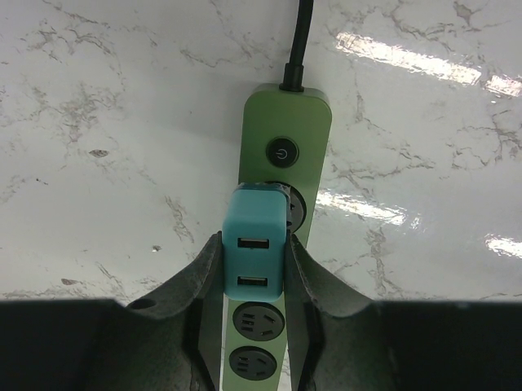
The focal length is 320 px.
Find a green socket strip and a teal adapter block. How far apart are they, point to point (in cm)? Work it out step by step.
Green socket strip: at (276, 114), depth ~ 16.2 cm
Teal adapter block: at (254, 226), depth ~ 12.7 cm
Gap across the image ~ 5.4 cm
Depth gap = 16.2 - 12.7 = 3.5 cm
Distance = sqrt(gap across the image**2 + depth gap**2) = sqrt(5.4**2 + 3.5**2) = 6.4 cm
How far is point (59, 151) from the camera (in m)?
0.218
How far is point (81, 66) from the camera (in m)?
0.192
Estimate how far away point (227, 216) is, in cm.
12.9
